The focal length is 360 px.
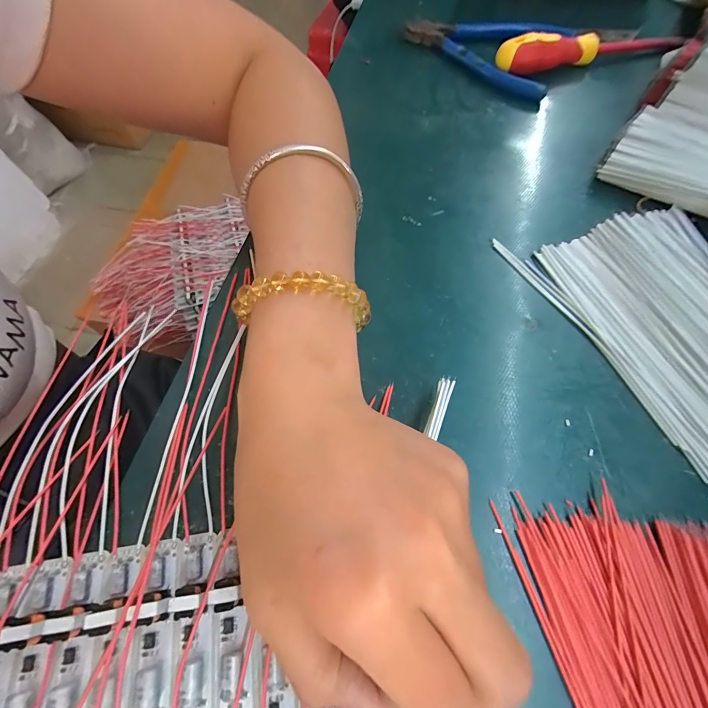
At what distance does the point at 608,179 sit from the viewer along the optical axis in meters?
0.233

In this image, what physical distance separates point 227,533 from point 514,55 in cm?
36.2

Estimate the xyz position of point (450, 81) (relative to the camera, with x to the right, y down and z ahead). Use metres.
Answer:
(0.082, -0.231, 0.308)

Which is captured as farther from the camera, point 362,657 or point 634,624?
point 634,624

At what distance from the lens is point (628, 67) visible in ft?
0.907

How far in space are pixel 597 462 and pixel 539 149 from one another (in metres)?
0.211

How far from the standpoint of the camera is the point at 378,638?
0.280 feet

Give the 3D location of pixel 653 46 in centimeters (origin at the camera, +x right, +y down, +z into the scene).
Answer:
(21.8, -22.4, 26.4)

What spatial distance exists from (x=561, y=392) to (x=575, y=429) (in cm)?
1.9

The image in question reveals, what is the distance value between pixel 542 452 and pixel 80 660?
0.682 ft

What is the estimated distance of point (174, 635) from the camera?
14.1 centimetres

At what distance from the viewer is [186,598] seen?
0.447 feet

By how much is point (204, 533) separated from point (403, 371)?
0.118 meters

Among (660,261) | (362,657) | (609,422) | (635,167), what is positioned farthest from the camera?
(635,167)

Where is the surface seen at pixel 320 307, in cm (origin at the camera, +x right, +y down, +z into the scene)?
(-1.4, -1.9, 15.0)

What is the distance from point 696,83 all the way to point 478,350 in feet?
0.647

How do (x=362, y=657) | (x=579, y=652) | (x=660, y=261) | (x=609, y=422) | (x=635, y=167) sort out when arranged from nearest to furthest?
1. (x=362, y=657)
2. (x=579, y=652)
3. (x=609, y=422)
4. (x=660, y=261)
5. (x=635, y=167)

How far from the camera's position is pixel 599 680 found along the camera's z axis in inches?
5.15

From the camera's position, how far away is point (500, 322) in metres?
0.199

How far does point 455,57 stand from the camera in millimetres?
310

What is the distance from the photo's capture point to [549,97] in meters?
0.265

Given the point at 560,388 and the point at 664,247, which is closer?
the point at 560,388

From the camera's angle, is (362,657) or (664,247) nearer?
(362,657)
